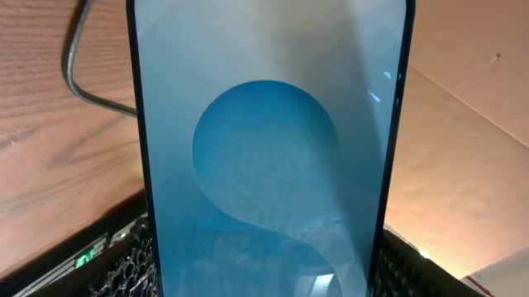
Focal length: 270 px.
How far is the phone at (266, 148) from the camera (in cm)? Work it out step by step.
True size: about 7.6 cm
Opposite edges: (141, 148), (393, 148)
Size in pixels = 393 - 141 = 252 px
Depth = focal length * true size / size in pixels = 270 * 7.6 / 252 = 8.1 cm
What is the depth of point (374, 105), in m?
0.077
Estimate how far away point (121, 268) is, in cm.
7.8
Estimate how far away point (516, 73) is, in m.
0.617
